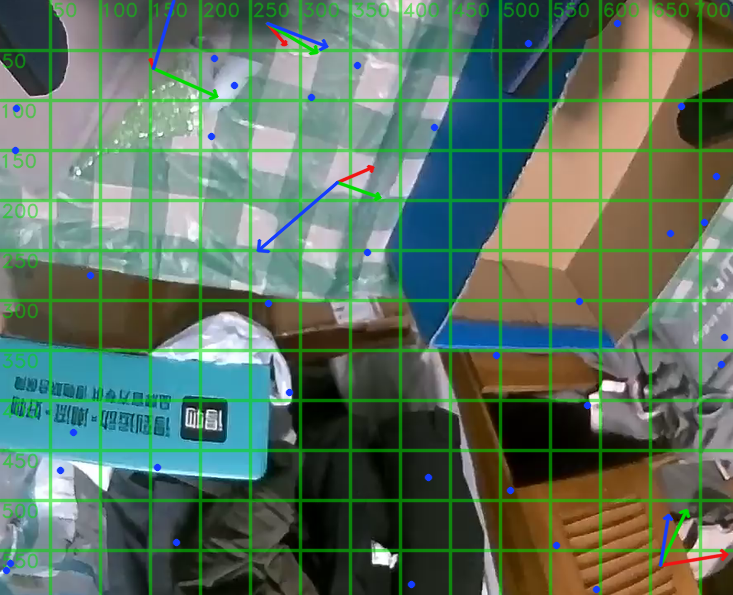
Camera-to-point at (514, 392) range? Close to 97.5 centimeters.
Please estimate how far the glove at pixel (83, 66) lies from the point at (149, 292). Straight line: 46.0 centimeters.
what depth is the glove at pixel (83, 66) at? I'd estimate 20.8 centimeters.
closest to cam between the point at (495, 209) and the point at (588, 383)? I'd say the point at (495, 209).
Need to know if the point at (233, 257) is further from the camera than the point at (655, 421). no
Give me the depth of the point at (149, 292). The camera is 63.0 centimeters from the point at (149, 292).
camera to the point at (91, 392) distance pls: 49.8 centimeters from the camera.
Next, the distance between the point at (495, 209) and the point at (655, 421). Approximately 99.4 centimeters.
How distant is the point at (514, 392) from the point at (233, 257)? About 74.0 centimeters.
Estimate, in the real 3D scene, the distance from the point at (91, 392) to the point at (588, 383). Estimated: 97.6 centimeters.
